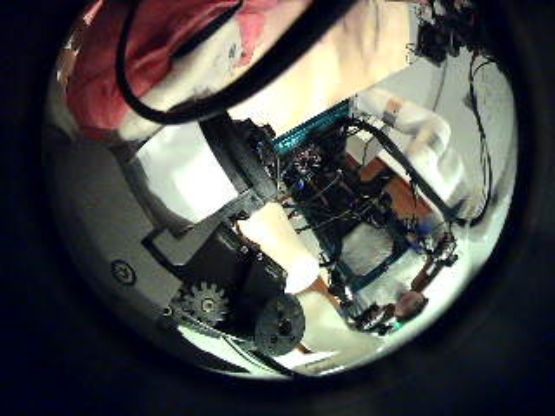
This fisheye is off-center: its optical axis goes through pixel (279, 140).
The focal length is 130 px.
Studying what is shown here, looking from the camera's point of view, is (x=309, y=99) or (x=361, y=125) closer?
(x=309, y=99)

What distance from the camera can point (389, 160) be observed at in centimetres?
126.1

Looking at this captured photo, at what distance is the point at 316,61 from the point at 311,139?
0.25m

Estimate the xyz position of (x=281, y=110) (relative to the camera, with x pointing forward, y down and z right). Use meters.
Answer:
(0.270, -0.063, 0.005)

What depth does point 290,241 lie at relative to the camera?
0.18 m

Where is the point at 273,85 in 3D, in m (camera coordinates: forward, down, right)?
(0.233, -0.102, -0.012)

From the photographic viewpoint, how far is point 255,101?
237 millimetres

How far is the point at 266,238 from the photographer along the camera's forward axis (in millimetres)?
173

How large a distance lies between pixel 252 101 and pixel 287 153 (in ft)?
0.77

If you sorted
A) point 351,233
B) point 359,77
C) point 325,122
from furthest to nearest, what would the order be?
1. point 351,233
2. point 325,122
3. point 359,77

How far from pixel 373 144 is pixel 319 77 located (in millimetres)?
1154

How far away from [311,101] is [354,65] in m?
0.16

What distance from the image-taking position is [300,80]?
249 millimetres

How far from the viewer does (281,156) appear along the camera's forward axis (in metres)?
0.42

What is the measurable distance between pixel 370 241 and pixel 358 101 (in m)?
0.64

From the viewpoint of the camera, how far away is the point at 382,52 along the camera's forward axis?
28.4 cm

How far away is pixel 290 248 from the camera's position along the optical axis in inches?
6.50

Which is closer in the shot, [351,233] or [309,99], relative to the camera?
[309,99]

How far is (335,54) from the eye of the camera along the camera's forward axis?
24.2cm

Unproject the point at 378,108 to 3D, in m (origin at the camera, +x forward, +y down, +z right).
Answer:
(0.326, -0.096, 0.296)

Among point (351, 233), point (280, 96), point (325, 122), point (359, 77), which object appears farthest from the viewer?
point (351, 233)

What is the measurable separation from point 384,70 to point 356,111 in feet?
0.59

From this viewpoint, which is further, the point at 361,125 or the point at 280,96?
the point at 361,125
